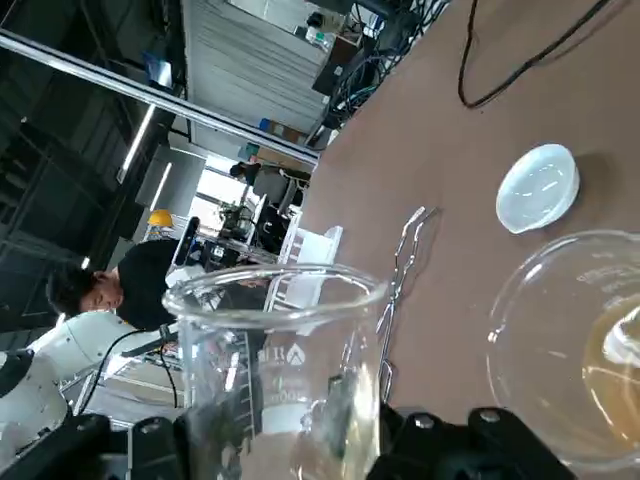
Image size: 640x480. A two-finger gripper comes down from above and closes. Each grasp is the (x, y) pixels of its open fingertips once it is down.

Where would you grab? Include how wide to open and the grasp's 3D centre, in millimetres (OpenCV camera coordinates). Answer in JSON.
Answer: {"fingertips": [[516, 247], [587, 140]], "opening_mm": 88, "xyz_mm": [169, -34, 284]}

